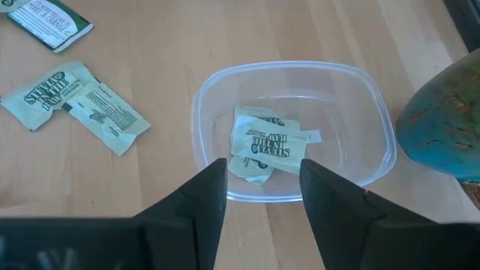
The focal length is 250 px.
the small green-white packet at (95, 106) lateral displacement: 126 mm to the left.
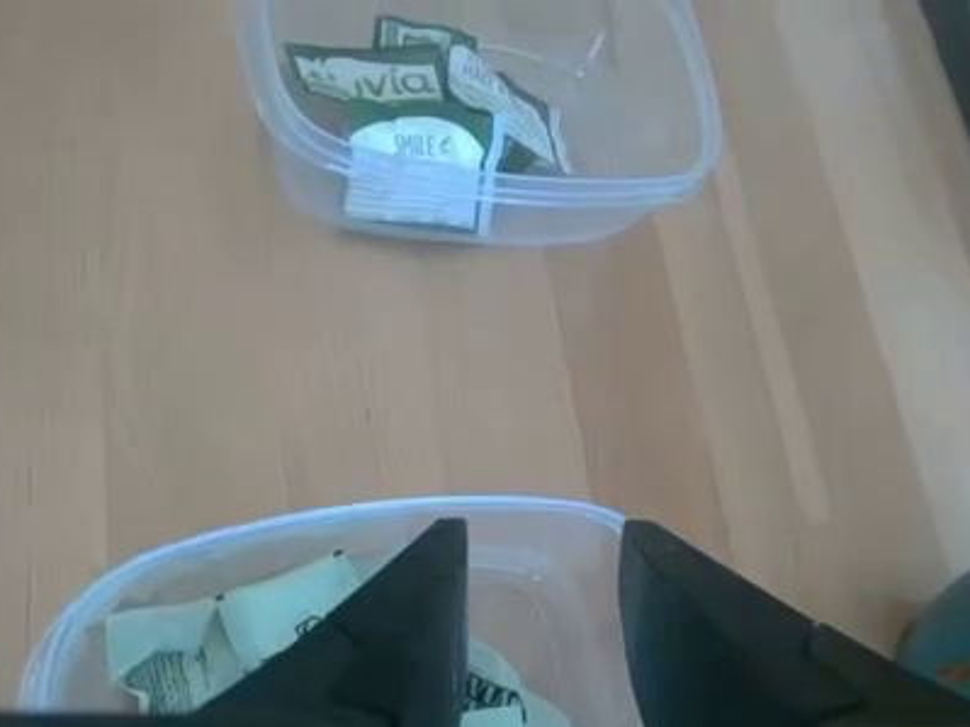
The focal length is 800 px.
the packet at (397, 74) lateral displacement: 35 mm to the left.
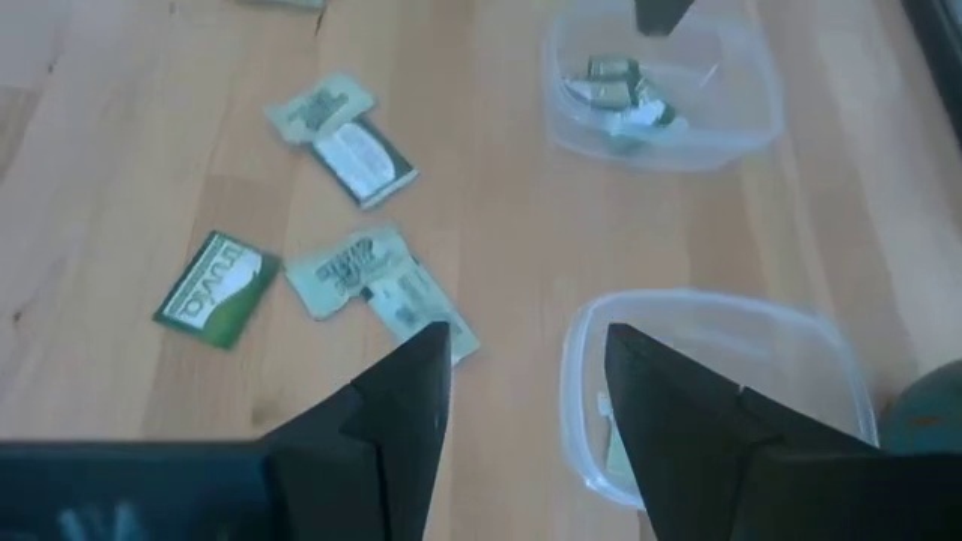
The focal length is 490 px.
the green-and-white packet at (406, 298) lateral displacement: 50 mm to the left.
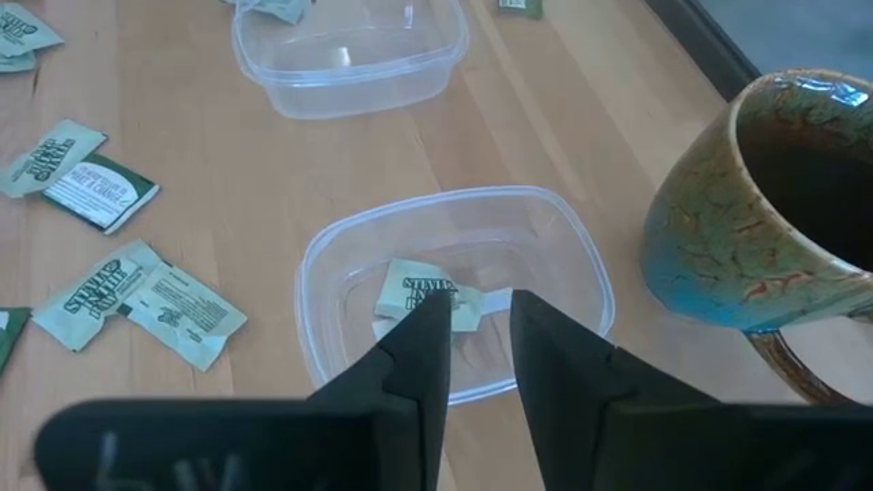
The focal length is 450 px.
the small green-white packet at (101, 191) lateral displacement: 212 mm to the left.
